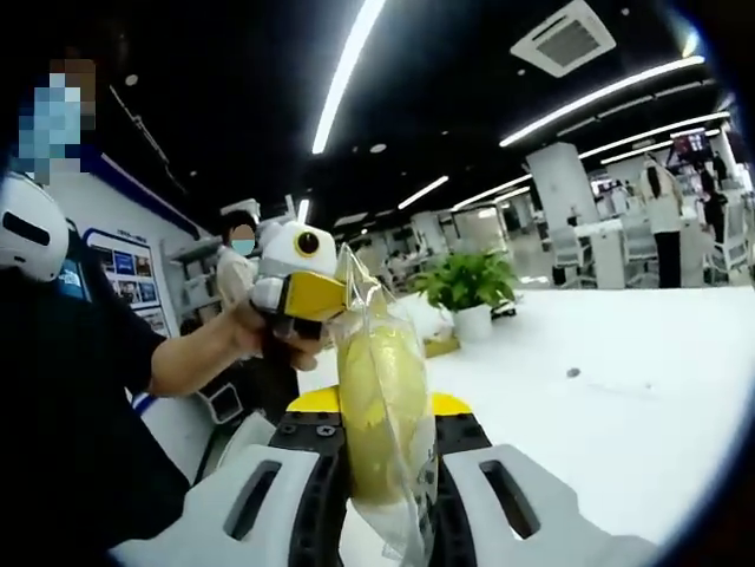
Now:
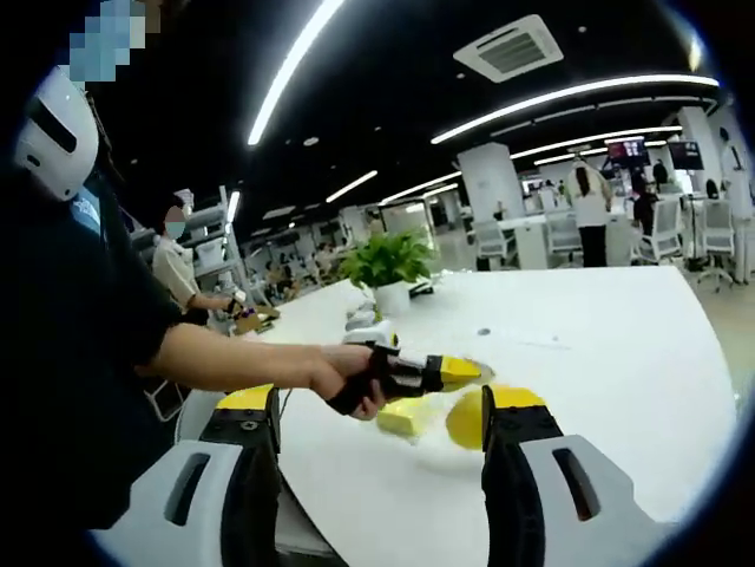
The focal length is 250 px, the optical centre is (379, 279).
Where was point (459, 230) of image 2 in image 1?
[533, 236]
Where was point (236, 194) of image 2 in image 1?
[305, 202]
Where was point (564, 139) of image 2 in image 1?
[629, 135]
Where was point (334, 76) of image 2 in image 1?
[393, 79]
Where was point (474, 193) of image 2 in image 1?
[547, 197]
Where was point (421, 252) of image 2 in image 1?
[504, 271]
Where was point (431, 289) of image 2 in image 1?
[513, 311]
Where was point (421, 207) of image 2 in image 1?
[493, 212]
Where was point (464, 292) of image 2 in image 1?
[547, 316]
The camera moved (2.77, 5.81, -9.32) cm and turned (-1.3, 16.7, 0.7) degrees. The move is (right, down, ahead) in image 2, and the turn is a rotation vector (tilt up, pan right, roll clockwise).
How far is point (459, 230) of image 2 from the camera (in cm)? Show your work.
Same point in image 1: (533, 236)
Lens distortion: too large to triangulate
Depth: about 565.3 cm
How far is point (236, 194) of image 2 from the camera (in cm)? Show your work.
Same point in image 1: (305, 202)
Lens distortion: too large to triangulate
Depth: about 390.5 cm
